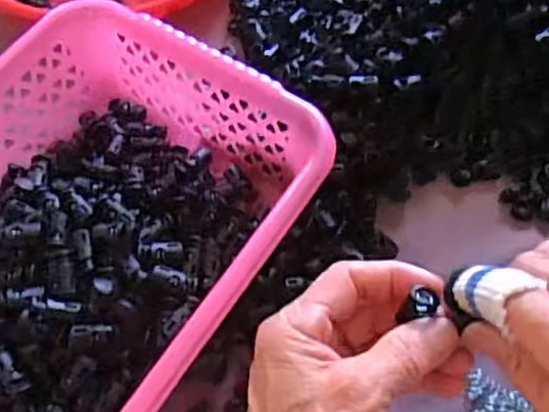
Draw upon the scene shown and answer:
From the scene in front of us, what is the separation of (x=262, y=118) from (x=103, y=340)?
0.158 meters

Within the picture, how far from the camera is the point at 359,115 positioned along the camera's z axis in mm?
398

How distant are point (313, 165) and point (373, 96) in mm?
82

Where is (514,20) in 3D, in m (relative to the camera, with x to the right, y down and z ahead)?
(0.160, -0.123, 0.402)

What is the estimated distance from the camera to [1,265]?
1.221ft

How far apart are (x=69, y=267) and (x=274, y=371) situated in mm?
168

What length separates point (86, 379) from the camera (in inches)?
13.85

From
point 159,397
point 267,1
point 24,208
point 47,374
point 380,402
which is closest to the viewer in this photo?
point 380,402

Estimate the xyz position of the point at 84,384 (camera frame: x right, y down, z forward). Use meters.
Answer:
(-0.103, 0.097, 0.351)

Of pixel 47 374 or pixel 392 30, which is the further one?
pixel 392 30

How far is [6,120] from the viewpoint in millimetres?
405

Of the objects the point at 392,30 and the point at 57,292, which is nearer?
the point at 57,292

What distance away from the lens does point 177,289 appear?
369 millimetres

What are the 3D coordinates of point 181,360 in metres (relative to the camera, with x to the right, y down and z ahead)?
(-0.045, 0.073, 0.308)

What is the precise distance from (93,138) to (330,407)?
28.2 cm

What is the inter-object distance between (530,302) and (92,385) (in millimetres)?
237

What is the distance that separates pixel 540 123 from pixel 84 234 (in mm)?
299

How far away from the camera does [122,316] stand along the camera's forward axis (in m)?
0.358

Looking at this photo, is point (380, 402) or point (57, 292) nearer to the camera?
point (380, 402)

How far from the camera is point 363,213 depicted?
400mm

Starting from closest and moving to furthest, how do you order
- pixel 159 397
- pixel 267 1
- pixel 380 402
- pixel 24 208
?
pixel 380 402 → pixel 159 397 → pixel 24 208 → pixel 267 1

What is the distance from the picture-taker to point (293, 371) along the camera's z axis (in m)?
0.244

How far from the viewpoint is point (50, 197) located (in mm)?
401
